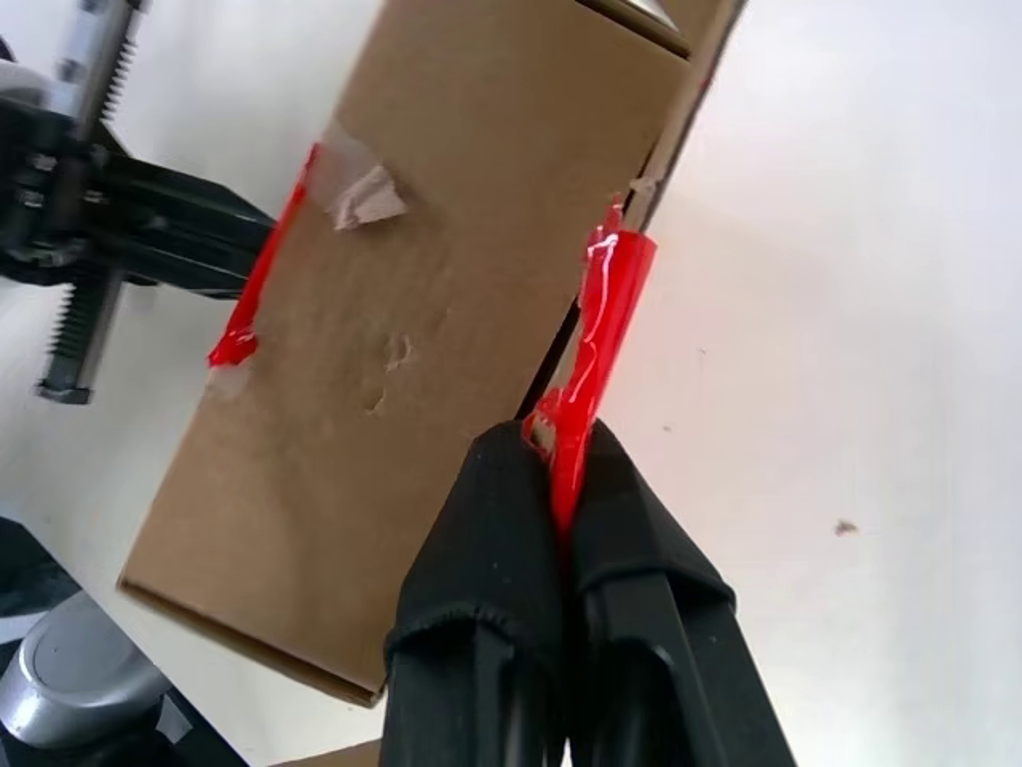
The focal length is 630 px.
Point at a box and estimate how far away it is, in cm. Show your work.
Location: (513, 112)
Endpoints: (285, 233), (555, 358)
Size in the image = √((555 - 285)² + (358 - 233)²) = 298 px
True size ≈ 5.5 cm
Distance from the camera = focal length · true size / size in the image = 630 · 5.5 / 298 = 11.6 cm
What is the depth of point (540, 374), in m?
0.117
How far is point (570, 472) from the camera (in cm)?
7.0
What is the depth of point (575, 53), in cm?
11.8
